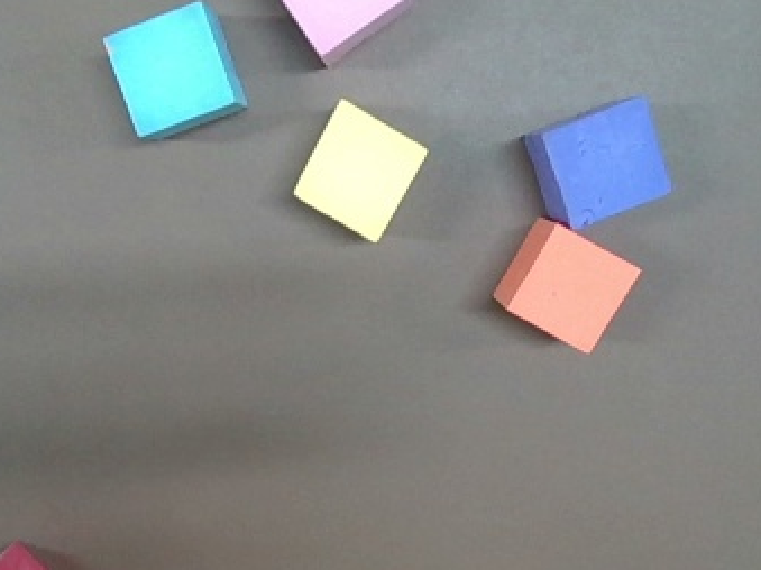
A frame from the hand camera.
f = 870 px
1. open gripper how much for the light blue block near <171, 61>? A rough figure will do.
65mm
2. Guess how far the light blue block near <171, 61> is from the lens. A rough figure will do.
498mm
